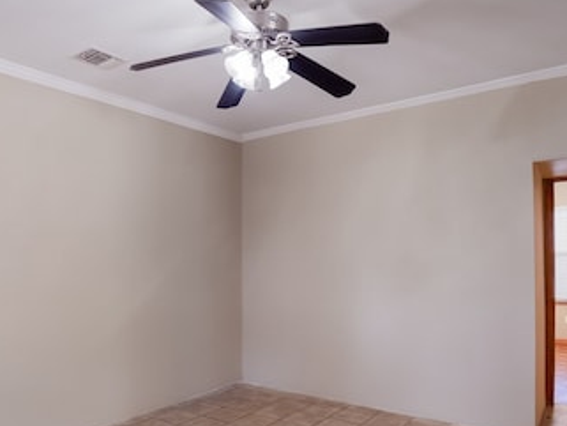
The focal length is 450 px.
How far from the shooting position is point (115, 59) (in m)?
3.17

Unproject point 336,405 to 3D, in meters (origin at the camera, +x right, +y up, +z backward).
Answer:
(0.49, -1.88, -4.24)

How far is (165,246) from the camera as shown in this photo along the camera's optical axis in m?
4.23

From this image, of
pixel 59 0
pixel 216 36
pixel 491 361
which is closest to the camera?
pixel 59 0

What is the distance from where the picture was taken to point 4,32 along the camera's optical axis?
277 cm

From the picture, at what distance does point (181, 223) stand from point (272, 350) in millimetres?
1710

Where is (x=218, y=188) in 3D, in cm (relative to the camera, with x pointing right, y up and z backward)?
(-73, 24, -488)

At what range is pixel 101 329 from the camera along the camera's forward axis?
360 centimetres

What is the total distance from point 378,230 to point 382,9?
2.07 meters

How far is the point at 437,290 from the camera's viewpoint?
394cm

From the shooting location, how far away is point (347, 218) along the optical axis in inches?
175

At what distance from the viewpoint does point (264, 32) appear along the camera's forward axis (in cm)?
222

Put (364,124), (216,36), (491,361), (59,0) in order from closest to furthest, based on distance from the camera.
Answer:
1. (59,0)
2. (216,36)
3. (491,361)
4. (364,124)

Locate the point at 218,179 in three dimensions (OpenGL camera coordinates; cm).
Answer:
(-73, 33, -489)

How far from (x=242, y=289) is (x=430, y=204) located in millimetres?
2231

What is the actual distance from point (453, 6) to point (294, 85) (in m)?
1.39

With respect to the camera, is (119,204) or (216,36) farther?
(119,204)

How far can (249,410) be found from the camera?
406 cm

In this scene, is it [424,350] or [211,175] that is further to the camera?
[211,175]

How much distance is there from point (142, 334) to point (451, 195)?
2966 millimetres

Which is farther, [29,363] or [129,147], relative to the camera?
[129,147]

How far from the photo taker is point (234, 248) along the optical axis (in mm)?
5031

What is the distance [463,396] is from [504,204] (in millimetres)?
1612
